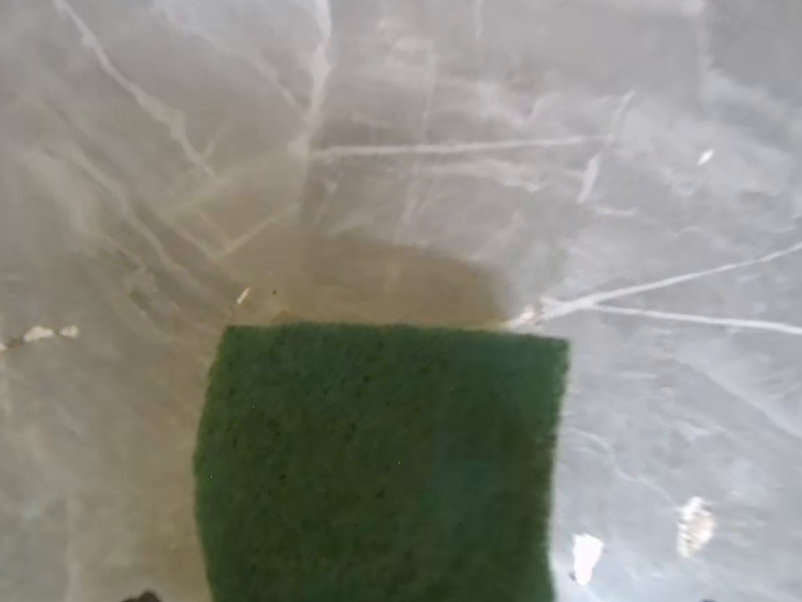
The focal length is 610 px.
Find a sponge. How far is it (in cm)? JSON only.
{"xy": [376, 438], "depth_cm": 10.8}
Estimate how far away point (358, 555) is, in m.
0.105
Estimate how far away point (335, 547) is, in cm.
10.5
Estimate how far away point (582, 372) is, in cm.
14.3
